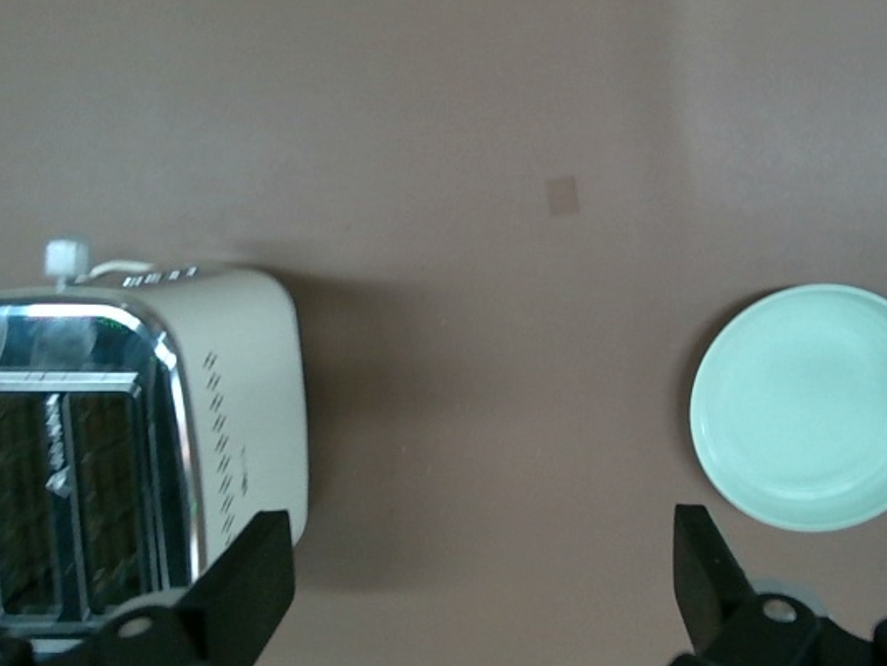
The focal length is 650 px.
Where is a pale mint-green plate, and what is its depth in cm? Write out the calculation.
Position in the image: (819, 405)
Edges: (818, 285), (818, 530)
Size in pixels = 530 - 285 = 245 px
Physical size ≈ 19.9 cm
Distance from the camera = focal length · physical size / size in pixels = 650 · 19.9 / 245 = 52.8 cm
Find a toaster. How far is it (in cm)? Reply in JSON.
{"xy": [147, 387], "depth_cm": 35.9}
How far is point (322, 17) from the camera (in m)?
0.509
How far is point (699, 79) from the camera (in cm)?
50.1
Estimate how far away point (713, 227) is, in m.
0.513
